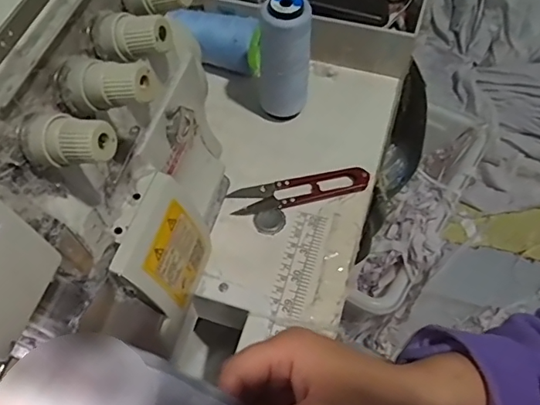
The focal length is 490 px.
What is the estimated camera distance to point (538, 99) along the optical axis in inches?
53.07

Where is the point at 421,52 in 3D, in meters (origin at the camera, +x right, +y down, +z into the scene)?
(0.433, -0.431, 1.462)

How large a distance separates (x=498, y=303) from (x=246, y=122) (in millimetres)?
982

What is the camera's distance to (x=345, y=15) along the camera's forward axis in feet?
1.54

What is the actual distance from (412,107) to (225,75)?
228mm

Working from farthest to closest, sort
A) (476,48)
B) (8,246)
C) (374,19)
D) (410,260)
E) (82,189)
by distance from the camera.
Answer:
(476,48) → (410,260) → (374,19) → (82,189) → (8,246)

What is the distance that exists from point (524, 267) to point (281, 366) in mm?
1181

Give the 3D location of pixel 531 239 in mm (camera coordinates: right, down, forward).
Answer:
(674, 96, 1309)

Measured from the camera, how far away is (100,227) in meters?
0.25

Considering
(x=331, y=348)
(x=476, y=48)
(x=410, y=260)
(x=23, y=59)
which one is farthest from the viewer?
(x=476, y=48)

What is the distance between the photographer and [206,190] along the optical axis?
0.40 metres

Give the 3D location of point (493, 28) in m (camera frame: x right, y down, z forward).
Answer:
(0.595, -0.464, 1.370)

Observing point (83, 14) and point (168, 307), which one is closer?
point (83, 14)

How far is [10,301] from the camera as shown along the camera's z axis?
7.20 inches

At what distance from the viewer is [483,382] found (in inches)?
11.95

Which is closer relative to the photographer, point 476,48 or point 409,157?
point 409,157

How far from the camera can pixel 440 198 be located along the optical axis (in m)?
0.94

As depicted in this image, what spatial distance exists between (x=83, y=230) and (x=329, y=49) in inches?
13.48

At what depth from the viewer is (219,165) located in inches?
16.18

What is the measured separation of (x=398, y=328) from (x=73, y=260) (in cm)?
101.4

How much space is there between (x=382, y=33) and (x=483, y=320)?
944mm

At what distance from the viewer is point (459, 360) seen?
315 mm

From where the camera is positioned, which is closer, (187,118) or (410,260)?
(187,118)
